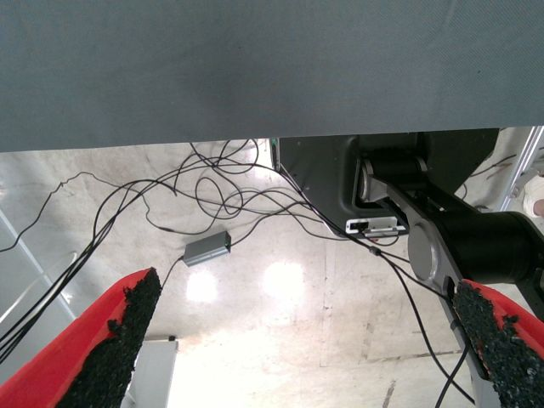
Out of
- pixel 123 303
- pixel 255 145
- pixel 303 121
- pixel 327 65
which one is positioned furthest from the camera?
pixel 255 145

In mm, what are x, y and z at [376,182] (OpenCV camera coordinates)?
(254, -65, 853)

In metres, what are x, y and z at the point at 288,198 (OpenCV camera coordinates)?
(0.044, -0.037, 1.365)

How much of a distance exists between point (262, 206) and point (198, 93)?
1167mm

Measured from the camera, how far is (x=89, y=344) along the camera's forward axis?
67 millimetres

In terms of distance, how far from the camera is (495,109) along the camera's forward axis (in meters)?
0.234

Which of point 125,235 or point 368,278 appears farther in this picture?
point 368,278

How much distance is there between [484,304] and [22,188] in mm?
1581

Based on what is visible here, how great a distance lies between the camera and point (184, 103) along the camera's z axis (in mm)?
218

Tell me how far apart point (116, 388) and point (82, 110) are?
200 mm

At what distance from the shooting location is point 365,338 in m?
2.076

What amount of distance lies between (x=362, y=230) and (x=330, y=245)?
49.8cm

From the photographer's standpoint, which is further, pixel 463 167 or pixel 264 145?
pixel 264 145

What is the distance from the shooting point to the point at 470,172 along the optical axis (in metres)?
0.963

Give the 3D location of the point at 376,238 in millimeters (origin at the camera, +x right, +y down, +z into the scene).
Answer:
(320, 101, 1075)

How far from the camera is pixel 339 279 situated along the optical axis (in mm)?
1699

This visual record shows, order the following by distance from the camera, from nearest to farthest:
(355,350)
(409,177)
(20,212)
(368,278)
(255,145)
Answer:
(409,177)
(255,145)
(20,212)
(368,278)
(355,350)

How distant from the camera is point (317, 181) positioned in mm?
954

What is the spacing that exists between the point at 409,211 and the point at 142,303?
2.215 feet

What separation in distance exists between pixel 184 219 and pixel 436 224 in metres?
1.086

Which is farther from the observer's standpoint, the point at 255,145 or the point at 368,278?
the point at 368,278

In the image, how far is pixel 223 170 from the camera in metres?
1.261

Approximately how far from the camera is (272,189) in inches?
52.39
